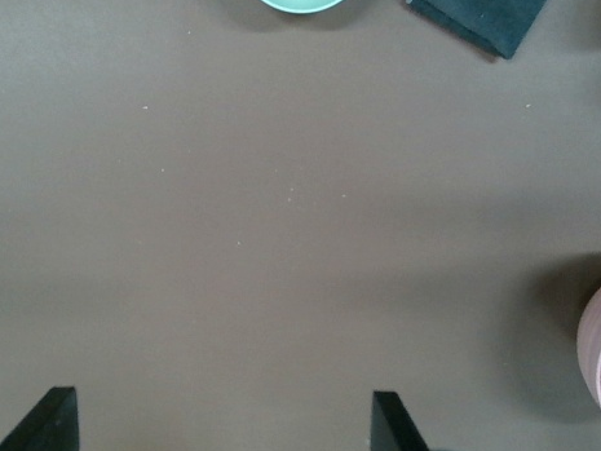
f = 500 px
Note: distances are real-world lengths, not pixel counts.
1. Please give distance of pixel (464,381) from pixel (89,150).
The Euclidean distance from pixel (464,381) to pixel (89,150) measures 18.5 inches.
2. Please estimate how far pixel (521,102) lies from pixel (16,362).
Taking depth into account, pixel (521,102) and pixel (16,362) are 23.5 inches apart.
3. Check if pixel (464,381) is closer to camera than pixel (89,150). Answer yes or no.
No.
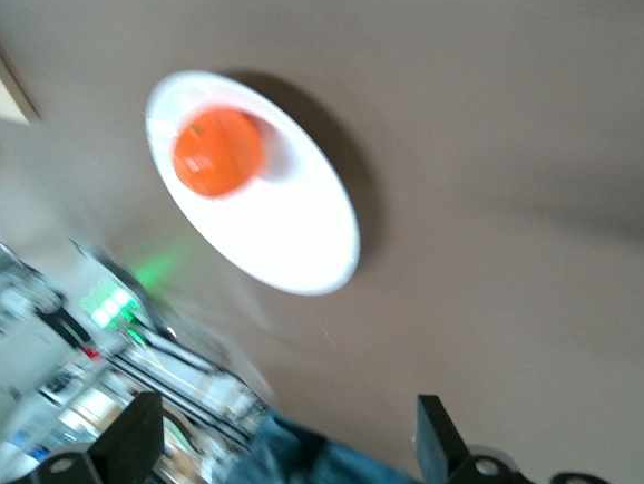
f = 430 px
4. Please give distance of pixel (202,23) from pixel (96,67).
The Euclidean distance from pixel (202,23) to pixel (96,67) measures 6.8 inches.
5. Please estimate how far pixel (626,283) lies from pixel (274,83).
Taking depth into account, pixel (626,283) and pixel (274,83) are 10.9 inches apart.
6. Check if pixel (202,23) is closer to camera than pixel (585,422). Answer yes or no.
Yes.
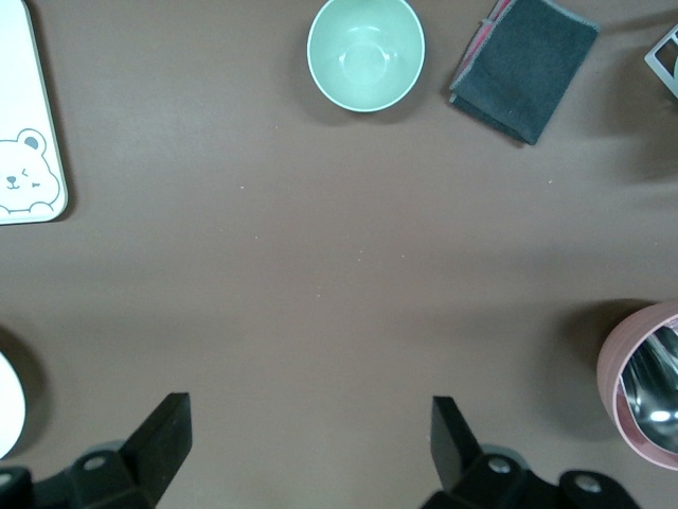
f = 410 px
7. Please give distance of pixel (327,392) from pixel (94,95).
The Euclidean distance from pixel (327,392) to pixel (94,95) measures 18.4 inches.
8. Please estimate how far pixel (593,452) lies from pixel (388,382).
Taking depth into account, pixel (593,452) and pixel (388,382) are 11.8 inches apart.
